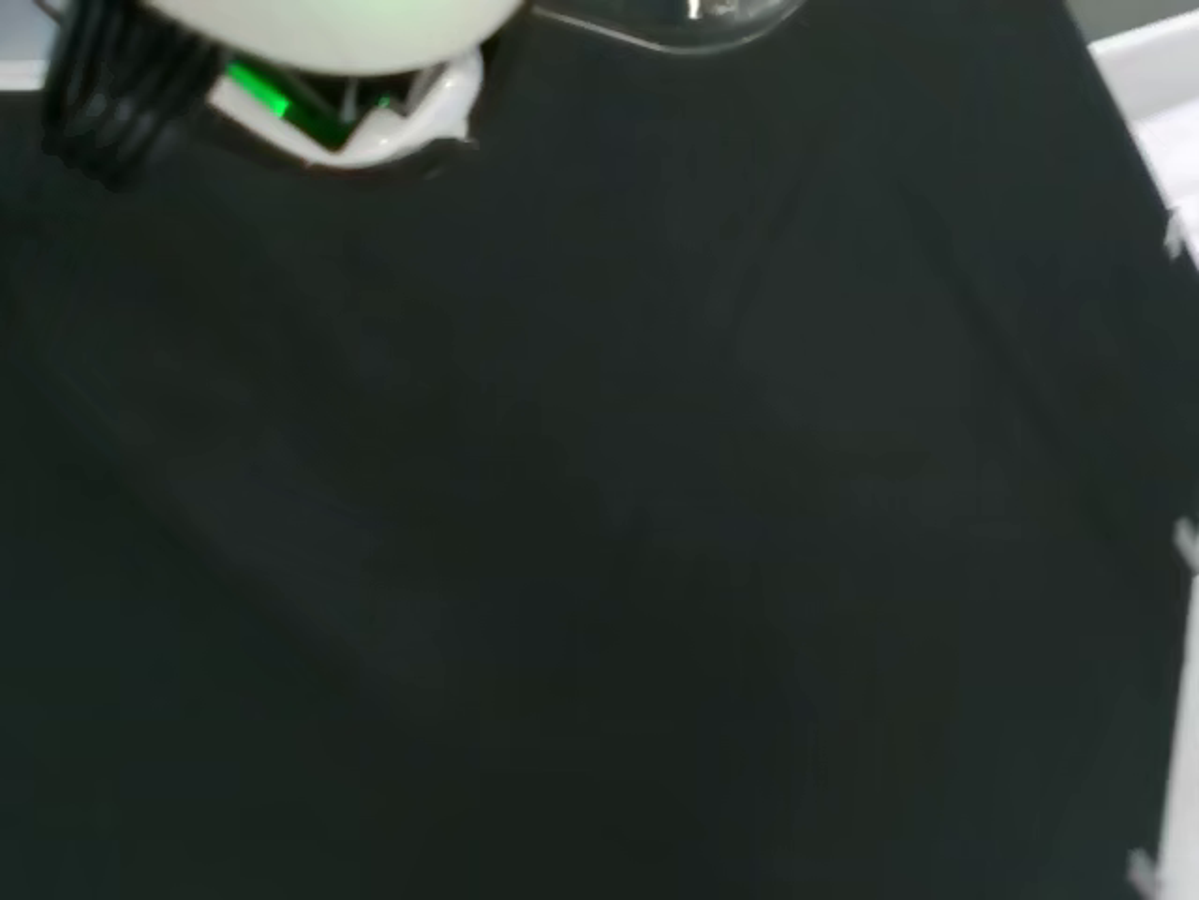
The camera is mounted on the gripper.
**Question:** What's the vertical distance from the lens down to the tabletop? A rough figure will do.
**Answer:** 312 mm

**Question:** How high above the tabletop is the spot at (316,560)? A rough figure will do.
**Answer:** 0 mm

